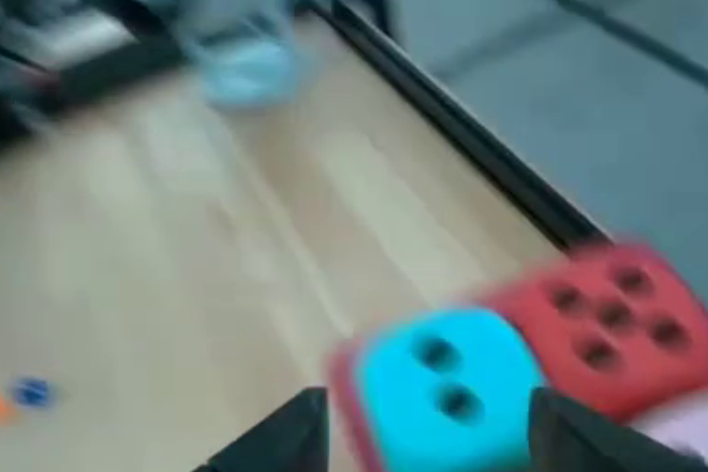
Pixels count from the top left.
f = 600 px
my fingertips and the blue die seen at column 449, row 377, less than 8 cm apart? Write 1 for yes and 0 for no.

0

